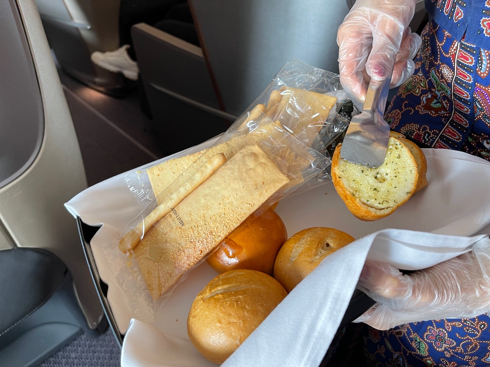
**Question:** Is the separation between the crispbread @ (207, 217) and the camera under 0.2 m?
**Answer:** No

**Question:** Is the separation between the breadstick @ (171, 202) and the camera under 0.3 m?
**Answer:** No

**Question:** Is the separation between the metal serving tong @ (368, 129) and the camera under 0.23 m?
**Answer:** No

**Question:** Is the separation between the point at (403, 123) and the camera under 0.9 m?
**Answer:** Yes

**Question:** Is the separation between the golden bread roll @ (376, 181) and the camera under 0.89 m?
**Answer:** Yes

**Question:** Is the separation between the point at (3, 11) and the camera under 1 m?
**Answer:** Yes

